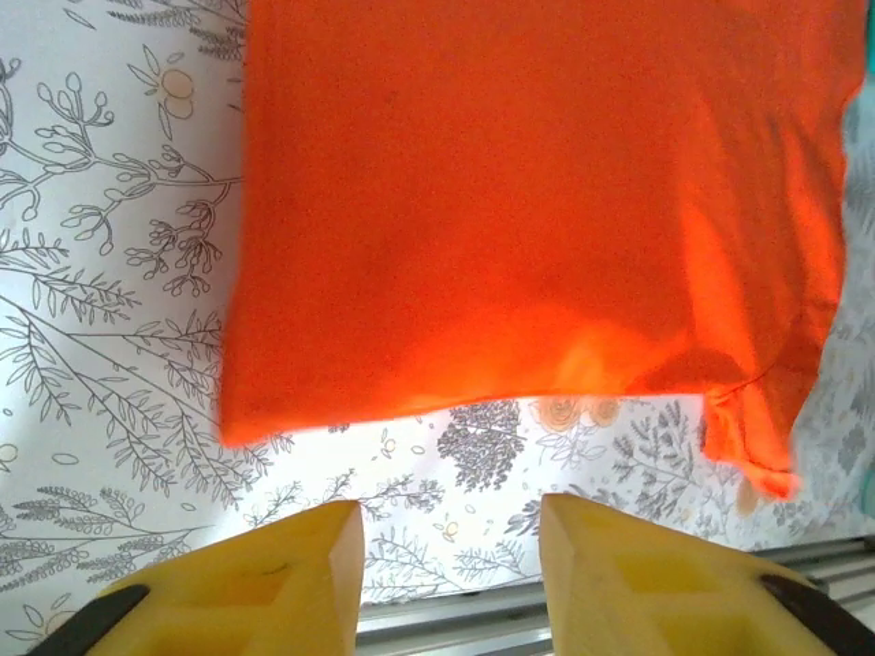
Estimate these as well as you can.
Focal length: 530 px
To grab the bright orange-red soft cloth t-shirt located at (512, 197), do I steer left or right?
right
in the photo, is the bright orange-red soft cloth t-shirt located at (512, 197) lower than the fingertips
no
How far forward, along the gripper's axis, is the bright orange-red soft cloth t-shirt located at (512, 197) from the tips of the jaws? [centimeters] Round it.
approx. 20 centimeters
